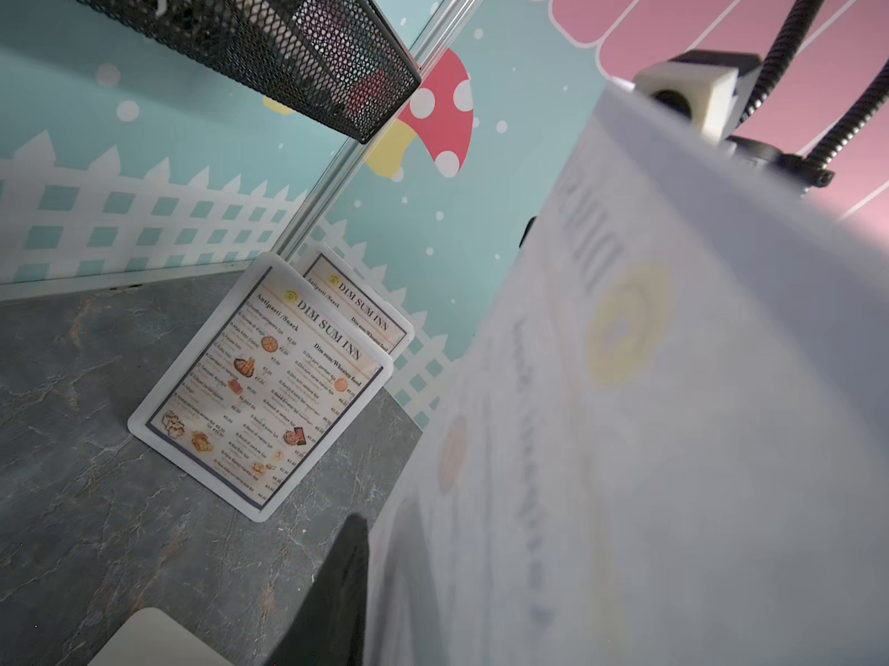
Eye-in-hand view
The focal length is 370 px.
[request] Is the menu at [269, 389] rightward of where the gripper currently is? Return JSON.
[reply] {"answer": false}
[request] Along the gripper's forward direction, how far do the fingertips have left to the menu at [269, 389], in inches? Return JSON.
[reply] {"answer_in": 9.6}
